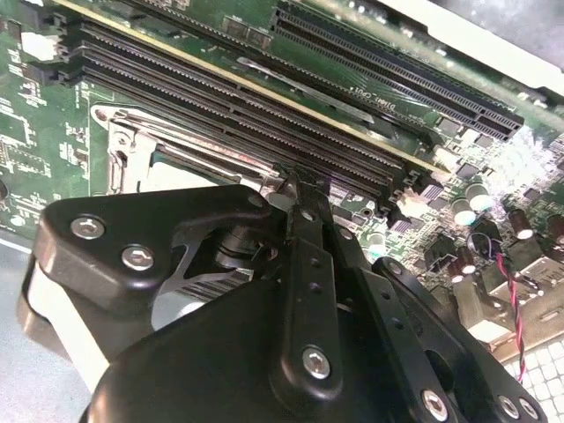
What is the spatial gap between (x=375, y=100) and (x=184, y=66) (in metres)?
0.07

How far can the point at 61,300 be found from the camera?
0.222 ft

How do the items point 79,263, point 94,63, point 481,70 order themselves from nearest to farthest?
point 79,263, point 481,70, point 94,63

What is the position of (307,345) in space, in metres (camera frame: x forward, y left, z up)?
(0.064, -0.005, -0.025)

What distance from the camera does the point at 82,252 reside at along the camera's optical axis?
0.213 feet

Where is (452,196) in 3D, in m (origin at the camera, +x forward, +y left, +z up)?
(0.150, -0.074, 0.006)

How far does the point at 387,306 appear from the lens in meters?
0.09

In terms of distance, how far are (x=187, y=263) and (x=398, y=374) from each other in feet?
0.19

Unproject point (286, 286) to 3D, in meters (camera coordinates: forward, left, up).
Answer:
(0.080, -0.001, -0.017)

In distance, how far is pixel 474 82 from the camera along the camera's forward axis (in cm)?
11.8

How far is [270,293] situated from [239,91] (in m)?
0.08

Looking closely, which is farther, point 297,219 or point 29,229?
point 29,229

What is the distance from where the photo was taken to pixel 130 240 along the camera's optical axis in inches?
2.87

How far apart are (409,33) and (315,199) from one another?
6.5cm

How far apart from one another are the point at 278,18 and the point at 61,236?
86 mm

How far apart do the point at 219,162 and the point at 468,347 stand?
0.12 meters

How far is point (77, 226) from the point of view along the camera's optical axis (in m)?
0.07

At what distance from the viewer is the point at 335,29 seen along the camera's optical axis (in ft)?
0.35

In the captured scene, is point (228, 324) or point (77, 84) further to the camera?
point (77, 84)

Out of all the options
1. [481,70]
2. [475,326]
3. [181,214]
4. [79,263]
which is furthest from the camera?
[475,326]

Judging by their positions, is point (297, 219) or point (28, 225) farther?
point (28, 225)

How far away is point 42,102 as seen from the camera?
0.505 feet

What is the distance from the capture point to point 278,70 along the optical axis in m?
0.12
